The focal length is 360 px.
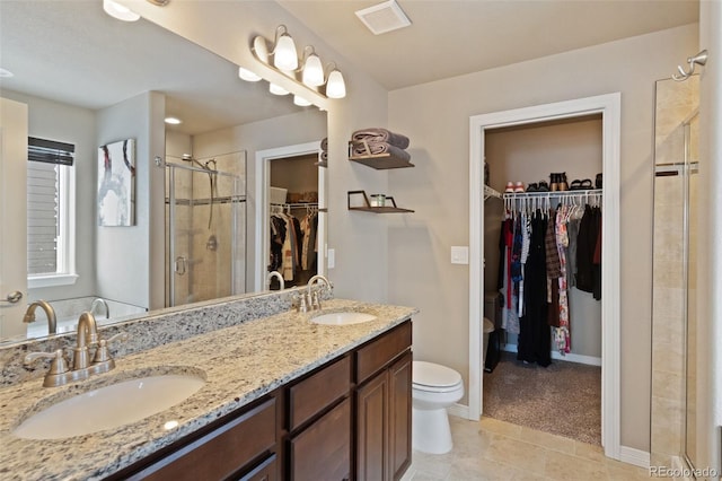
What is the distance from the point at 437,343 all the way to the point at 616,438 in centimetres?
114

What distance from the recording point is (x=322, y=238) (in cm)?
216

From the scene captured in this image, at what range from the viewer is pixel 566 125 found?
11.9ft

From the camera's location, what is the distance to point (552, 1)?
1.74 meters

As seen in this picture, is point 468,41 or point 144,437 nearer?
point 144,437

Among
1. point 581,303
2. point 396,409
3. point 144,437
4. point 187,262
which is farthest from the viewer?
point 581,303

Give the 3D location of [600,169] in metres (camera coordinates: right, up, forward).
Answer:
(2.28, 0.67, 3.45)

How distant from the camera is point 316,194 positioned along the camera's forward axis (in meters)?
2.11

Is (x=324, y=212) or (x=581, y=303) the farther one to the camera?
(x=581, y=303)

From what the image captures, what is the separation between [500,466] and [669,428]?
0.92m

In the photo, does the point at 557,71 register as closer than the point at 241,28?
No

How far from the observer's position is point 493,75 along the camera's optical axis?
7.98 ft

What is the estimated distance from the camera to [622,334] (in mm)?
2082

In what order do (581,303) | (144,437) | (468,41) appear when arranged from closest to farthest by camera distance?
(144,437)
(468,41)
(581,303)

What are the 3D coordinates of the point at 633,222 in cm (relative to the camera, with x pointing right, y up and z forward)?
(155, 10, 206)

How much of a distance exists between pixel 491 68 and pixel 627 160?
3.34 ft

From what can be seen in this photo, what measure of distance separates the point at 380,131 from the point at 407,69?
22.0 inches

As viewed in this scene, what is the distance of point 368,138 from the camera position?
88.7 inches

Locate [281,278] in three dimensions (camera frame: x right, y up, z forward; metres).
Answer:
(-0.41, -0.20, 1.89)

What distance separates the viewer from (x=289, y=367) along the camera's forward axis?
3.50 feet

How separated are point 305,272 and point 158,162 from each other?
37.8 inches

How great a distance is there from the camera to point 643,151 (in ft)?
6.63

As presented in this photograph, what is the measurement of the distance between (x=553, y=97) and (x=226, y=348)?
2.32 m
